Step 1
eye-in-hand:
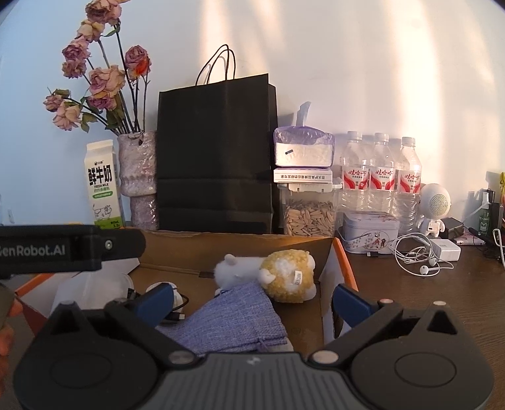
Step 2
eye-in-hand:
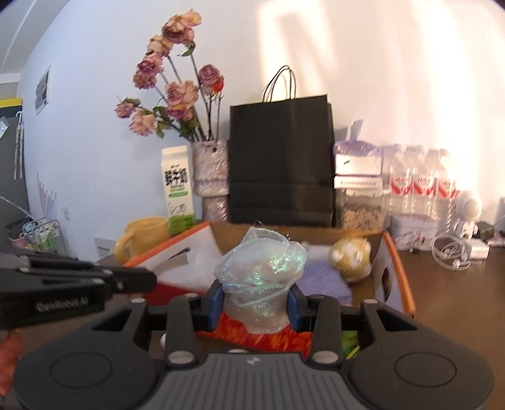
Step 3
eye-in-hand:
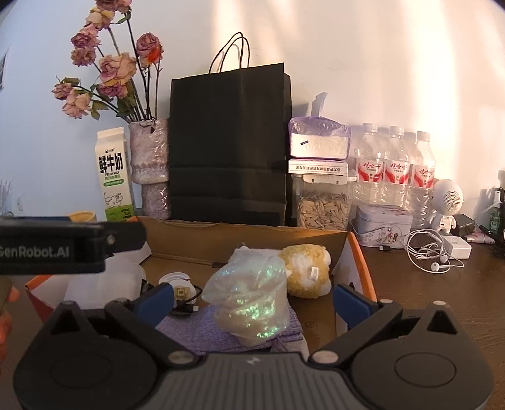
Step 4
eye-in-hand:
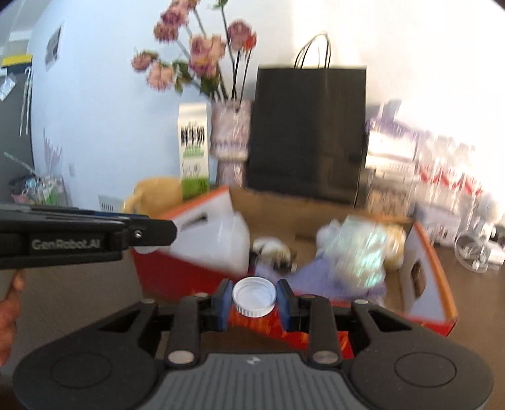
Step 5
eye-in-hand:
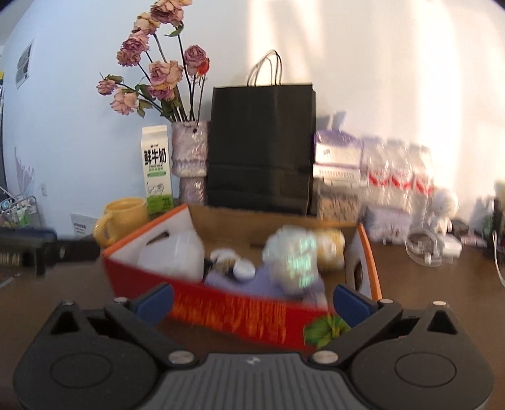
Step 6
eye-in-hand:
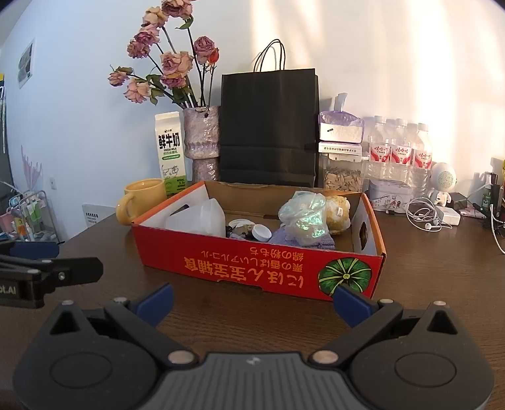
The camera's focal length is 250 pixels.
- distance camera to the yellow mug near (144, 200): 18.8 in
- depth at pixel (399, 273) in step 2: 8.9 in
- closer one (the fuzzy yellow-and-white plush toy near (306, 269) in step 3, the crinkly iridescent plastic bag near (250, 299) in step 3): The crinkly iridescent plastic bag
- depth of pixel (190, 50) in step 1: 21.0 in
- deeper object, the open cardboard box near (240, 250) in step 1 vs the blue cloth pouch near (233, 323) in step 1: The open cardboard box
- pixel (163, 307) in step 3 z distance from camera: 4.2 in
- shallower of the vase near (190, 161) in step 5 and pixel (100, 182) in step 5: The vase near (190, 161) in step 5
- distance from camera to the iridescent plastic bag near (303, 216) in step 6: 11.2 in
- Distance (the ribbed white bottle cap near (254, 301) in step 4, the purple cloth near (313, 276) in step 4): 5.8 in
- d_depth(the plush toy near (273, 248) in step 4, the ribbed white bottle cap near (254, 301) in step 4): 7.7 in
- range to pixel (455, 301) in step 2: 9.6 in
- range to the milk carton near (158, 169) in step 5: 23.8 in
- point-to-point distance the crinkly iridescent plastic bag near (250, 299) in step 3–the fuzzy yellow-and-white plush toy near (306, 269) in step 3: 3.2 in
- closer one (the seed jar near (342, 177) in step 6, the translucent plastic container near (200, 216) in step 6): The translucent plastic container
